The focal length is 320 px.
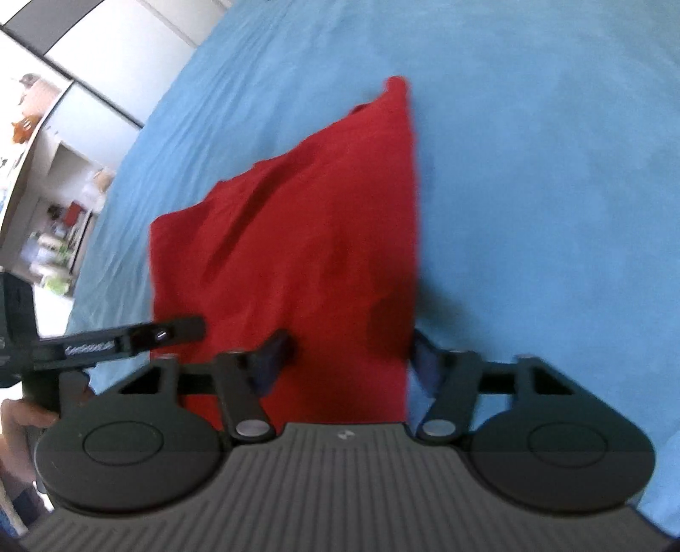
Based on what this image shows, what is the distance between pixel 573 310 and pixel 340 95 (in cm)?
28.0

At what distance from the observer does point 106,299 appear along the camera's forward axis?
0.393 metres

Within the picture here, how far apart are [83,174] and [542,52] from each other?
1317mm

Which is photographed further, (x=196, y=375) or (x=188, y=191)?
(x=188, y=191)

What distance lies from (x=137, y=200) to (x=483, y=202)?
0.543 meters

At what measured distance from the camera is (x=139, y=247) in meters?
0.388

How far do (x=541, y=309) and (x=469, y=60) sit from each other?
22.5cm

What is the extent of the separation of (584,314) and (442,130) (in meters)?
0.157

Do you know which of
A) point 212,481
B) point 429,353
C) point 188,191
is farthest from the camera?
point 188,191

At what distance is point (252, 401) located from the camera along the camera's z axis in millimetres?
69

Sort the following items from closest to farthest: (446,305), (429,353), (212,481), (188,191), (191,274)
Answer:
(212,481) < (429,353) < (446,305) < (191,274) < (188,191)

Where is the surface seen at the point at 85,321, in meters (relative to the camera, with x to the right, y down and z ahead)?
(-0.457, 0.088, 0.412)

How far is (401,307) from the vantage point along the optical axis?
158mm

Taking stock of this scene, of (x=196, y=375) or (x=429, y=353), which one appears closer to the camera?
(x=196, y=375)

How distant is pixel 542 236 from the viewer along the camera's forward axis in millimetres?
148

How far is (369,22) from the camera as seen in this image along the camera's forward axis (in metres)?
0.338

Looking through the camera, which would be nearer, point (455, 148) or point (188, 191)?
point (455, 148)

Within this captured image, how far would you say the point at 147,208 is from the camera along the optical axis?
0.424 meters

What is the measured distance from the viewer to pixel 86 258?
19.89 inches

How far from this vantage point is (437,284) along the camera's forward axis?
0.557 ft

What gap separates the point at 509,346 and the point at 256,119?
0.369 m

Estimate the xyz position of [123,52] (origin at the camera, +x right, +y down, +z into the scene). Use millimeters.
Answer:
(-805, -790, 723)

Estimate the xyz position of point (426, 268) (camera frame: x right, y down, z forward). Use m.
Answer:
(0.045, -0.002, 0.176)
